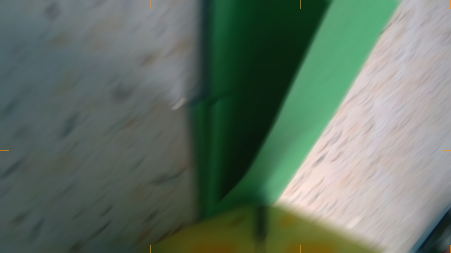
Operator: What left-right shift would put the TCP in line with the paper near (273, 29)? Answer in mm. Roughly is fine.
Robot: 2 mm to the right
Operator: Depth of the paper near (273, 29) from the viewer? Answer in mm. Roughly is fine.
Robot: 61 mm
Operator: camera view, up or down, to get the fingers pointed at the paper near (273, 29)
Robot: up
